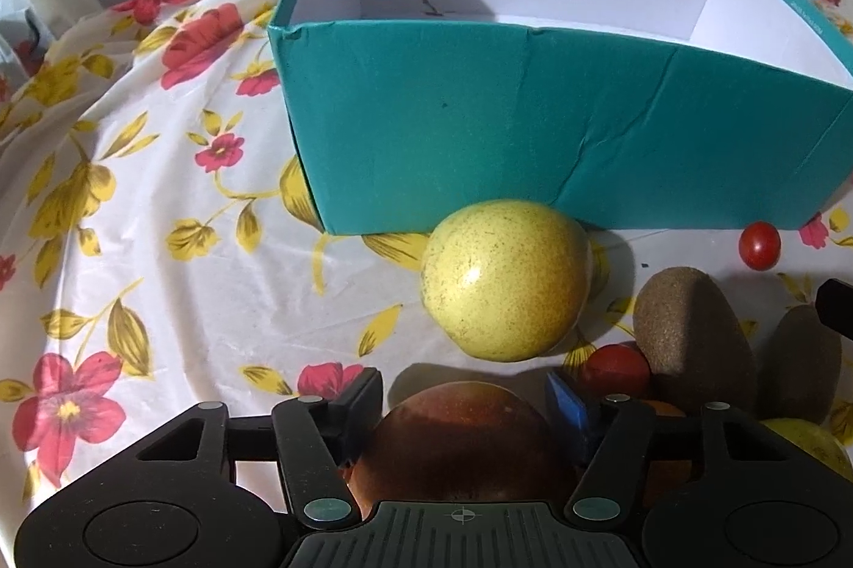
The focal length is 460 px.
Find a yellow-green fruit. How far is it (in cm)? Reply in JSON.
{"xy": [506, 270], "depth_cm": 14.1}
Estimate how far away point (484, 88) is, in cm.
13.6
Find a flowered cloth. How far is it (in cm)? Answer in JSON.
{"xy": [156, 267], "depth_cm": 18.9}
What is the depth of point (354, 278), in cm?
19.6
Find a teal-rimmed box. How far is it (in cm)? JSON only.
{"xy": [611, 64], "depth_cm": 12.8}
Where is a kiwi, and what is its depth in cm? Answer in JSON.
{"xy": [692, 342], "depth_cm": 15.4}
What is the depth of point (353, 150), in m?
0.157
